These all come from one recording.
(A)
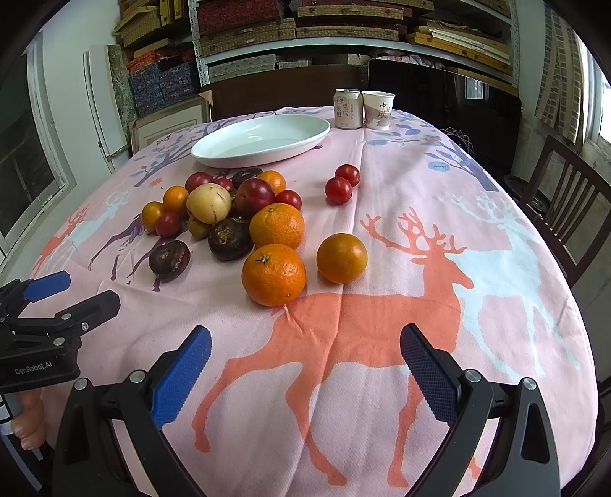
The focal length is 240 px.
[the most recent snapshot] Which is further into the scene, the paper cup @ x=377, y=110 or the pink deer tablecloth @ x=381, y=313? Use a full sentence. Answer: Of the paper cup @ x=377, y=110 and the pink deer tablecloth @ x=381, y=313, the camera is farther from the paper cup.
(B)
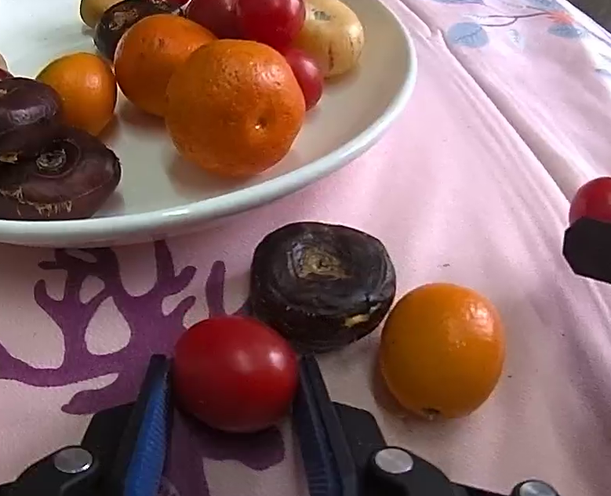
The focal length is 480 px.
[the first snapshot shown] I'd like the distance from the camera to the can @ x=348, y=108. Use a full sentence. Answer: The distance between the lens and the can @ x=348, y=108 is 417 mm.
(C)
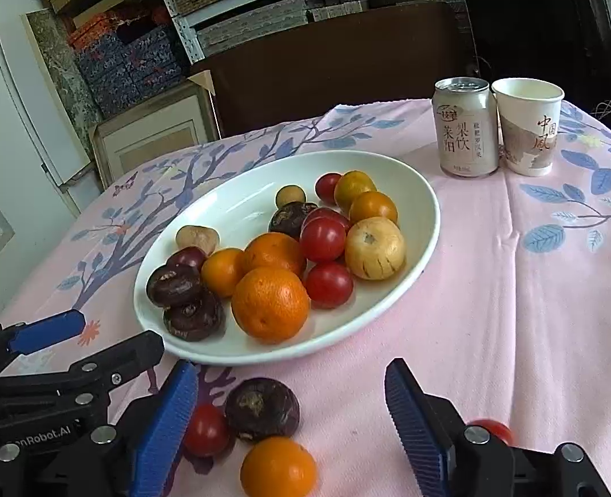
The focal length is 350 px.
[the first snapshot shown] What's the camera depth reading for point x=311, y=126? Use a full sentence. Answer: The camera is separated from point x=311, y=126 by 414 mm.
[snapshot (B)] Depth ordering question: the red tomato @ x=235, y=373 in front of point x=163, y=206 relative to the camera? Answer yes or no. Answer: Yes.
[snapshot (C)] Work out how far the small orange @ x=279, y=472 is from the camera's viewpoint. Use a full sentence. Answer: The small orange @ x=279, y=472 has a depth from the camera of 134 mm.
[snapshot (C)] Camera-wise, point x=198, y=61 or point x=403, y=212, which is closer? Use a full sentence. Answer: Depth-wise, of point x=198, y=61 and point x=403, y=212, the nearer is point x=403, y=212.
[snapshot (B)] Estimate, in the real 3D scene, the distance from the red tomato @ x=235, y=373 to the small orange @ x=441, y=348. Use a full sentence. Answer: A string stretched from the red tomato @ x=235, y=373 to the small orange @ x=441, y=348 would measure 51 mm.
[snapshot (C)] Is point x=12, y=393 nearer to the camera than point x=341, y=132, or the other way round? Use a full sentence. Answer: Point x=341, y=132 and point x=12, y=393 differ in depth, and the closer of them is point x=12, y=393.
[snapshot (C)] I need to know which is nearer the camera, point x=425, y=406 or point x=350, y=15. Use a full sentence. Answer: From the camera's viewpoint, the closer of point x=425, y=406 and point x=350, y=15 is point x=425, y=406.
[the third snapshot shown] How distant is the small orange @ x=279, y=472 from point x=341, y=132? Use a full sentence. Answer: Point x=341, y=132 and the small orange @ x=279, y=472 are 439 mm apart.
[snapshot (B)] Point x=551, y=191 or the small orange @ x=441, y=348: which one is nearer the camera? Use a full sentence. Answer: Comparing point x=551, y=191 with the small orange @ x=441, y=348, the nearer to the camera is the small orange @ x=441, y=348.
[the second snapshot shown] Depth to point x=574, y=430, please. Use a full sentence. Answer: From the lens, point x=574, y=430 is about 133 mm away.
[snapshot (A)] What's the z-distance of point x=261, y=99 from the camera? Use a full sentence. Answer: In camera coordinates, point x=261, y=99 has a depth of 1045 mm.
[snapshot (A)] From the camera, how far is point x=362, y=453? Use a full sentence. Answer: The picture puts point x=362, y=453 at a depth of 93 mm.
